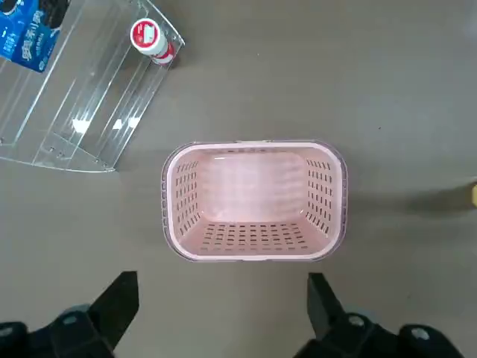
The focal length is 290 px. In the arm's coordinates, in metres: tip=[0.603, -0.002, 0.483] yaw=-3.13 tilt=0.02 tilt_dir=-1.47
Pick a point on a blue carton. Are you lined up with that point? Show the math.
Blue carton: at (30, 22)
Going straight down, the gripper lands at: (240, 182)
Offset right in the picture ~ -0.260 m
Offset up in the picture ~ 0.232 m
Picture right, in the arm's axes = (cos(yaw), sin(yaw)) = (cos(-3.13), sin(-3.13)) = (-1.000, -0.012)
Picture up, in the arm's axes = (-sin(yaw), cos(yaw)) = (0.012, -1.000)
Move = offset right * picture right + offset up * picture up = -0.260 * (-1.000, -0.012) + 0.232 * (0.012, -1.000) = (0.263, -0.229) m
Target = tip + move = (0.603, -0.002) + (0.263, -0.229) = (0.866, -0.231) m
Distance to move = sqrt(0.263**2 + (-0.229)**2) = 0.349 m
Lined up (within 0.02 m)? 0.349 >= 0.02, so no
